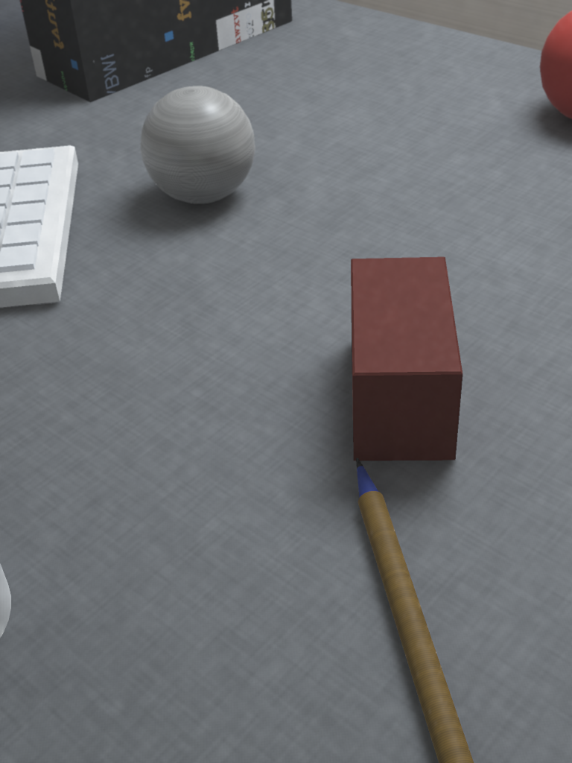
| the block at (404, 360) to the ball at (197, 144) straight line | 18.4 cm |
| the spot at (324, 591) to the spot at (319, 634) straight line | 1.6 cm |
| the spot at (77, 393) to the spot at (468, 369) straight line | 15.6 cm |
